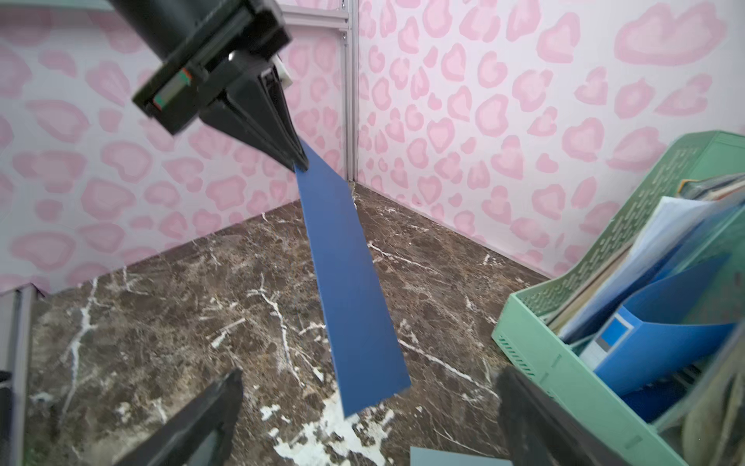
the mint-green perforated plastic file rack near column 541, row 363 L/R of the fingertips	Right
the paper near column 366, row 350 left/right from fingers	0.3 centimetres left
remaining end effector advance to the mint-green perforated plastic file rack	16.4 centimetres
the paper near column 366, row 350 depth along approach from the jaw tips	5.6 centimetres
